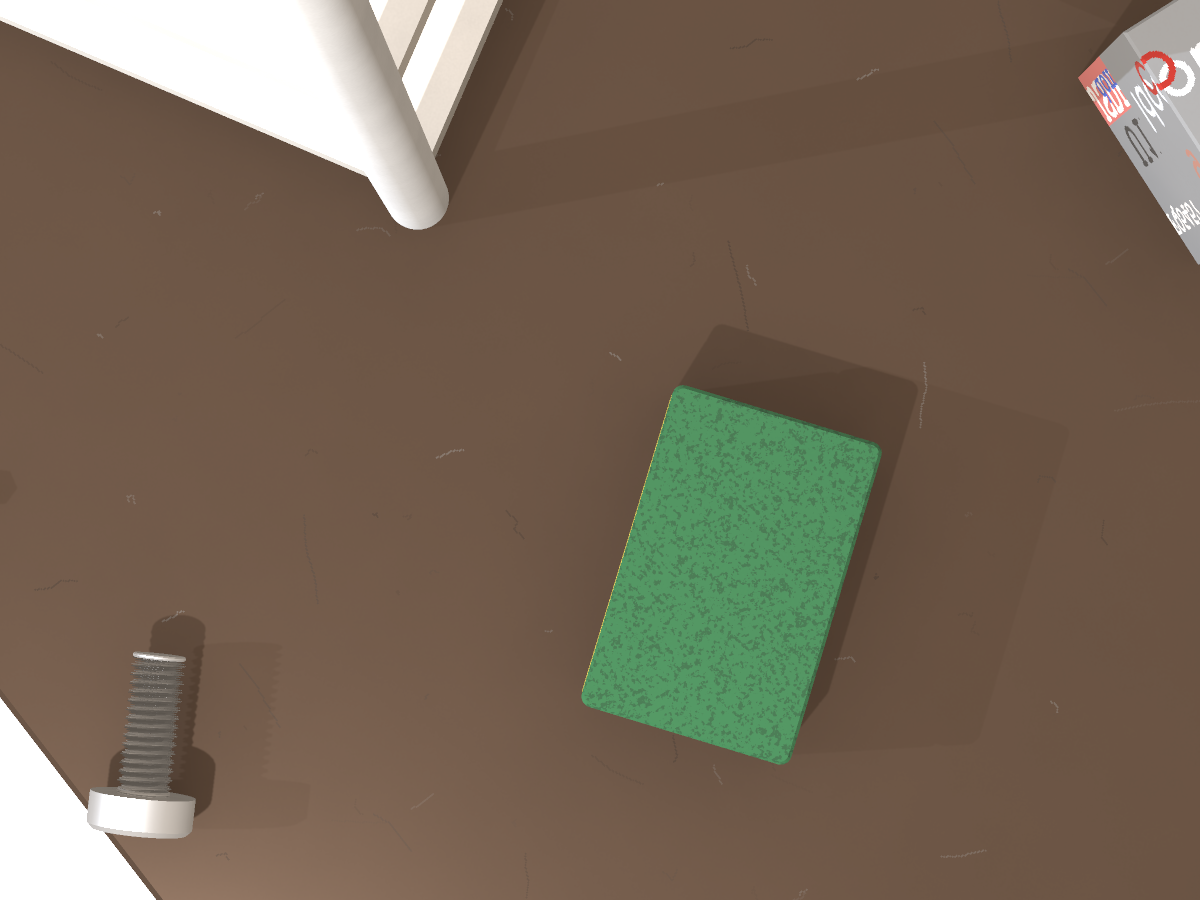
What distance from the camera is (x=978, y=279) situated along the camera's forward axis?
82.2 centimetres

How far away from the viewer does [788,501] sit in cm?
78.2

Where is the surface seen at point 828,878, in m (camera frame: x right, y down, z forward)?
(0.067, 0.126, 0.815)

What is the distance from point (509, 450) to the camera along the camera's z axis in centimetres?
82.0

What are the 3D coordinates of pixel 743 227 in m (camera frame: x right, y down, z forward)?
(0.043, -0.066, 0.822)

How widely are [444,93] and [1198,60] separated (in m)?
0.217

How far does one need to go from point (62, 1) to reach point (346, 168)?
9.6 cm

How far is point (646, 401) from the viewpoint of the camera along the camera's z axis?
820mm

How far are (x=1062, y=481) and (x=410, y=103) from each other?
25.9 centimetres

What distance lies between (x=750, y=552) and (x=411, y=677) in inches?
4.38

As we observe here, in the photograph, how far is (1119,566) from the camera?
2.685ft

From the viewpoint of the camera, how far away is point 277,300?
0.822 metres

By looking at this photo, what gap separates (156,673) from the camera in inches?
31.34

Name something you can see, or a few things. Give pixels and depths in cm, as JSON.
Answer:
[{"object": "bolt", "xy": [147, 760], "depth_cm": 79.6}]

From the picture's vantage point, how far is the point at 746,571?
782 mm
